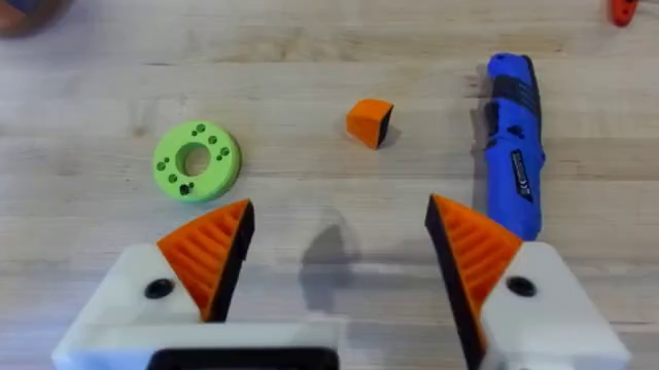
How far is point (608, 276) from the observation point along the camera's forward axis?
1.230 feet

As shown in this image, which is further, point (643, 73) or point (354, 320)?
point (643, 73)

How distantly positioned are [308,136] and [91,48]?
11.31 inches

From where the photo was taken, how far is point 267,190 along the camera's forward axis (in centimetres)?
40.8

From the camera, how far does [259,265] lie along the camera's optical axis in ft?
1.286

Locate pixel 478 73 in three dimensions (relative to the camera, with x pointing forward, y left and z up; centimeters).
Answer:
(42.4, -16.2, 12.0)

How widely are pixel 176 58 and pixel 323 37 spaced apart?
17.5 centimetres

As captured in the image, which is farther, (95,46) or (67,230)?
(95,46)

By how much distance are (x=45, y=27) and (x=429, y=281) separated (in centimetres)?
54.1

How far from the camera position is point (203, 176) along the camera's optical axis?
392 millimetres

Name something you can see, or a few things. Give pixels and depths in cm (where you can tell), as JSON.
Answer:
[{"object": "blue screwdriver", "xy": [514, 154], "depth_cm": 36.1}, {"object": "bright green ring disc", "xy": [196, 162]}]

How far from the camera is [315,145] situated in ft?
1.364

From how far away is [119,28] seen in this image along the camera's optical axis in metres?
0.456

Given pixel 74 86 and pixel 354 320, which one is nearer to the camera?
pixel 354 320

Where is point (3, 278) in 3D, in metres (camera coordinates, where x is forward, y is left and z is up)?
(0.399, 0.351, -0.105)

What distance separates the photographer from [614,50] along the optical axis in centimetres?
42.2

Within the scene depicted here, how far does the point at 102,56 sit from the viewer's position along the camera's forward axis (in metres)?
0.449

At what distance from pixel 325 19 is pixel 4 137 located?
0.396 m
